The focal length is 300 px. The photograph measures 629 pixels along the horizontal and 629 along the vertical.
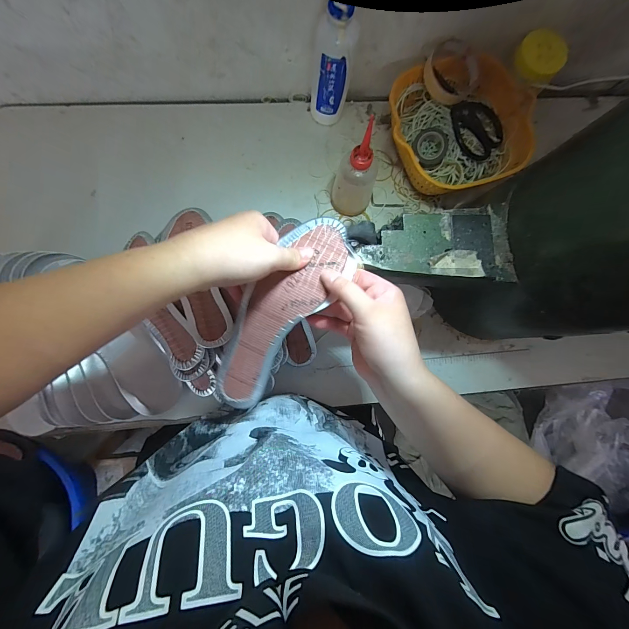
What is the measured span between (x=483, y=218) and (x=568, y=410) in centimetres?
129.7

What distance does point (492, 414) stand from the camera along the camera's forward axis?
47.76 inches

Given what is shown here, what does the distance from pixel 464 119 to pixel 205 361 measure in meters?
0.537

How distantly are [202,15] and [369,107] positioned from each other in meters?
0.277

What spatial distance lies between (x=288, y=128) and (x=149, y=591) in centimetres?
58.1

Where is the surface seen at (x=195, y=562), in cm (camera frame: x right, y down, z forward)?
(-6.6, 13.9, 16.5)

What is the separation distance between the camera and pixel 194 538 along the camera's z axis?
175mm

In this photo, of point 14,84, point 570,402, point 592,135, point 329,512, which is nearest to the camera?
point 329,512

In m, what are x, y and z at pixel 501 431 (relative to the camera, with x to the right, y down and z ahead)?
(0.175, 0.109, 0.275)

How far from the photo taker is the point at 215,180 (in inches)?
19.18

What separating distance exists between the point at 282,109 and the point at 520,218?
0.416m

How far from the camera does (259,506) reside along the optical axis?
20.4cm

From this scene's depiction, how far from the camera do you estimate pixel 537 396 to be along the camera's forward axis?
121.0 centimetres

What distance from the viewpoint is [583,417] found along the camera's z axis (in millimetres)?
1191

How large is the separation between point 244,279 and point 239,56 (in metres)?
0.400

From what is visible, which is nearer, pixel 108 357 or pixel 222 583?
pixel 222 583

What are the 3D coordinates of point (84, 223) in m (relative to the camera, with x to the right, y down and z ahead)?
(-0.360, -0.143, 0.462)

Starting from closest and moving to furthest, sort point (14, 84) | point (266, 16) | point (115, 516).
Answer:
1. point (115, 516)
2. point (266, 16)
3. point (14, 84)

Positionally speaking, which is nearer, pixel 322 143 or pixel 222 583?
pixel 222 583

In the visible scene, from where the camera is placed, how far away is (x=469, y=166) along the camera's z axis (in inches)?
18.64

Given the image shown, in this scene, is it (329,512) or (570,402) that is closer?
(329,512)

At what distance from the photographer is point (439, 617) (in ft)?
0.499

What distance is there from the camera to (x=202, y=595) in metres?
0.156
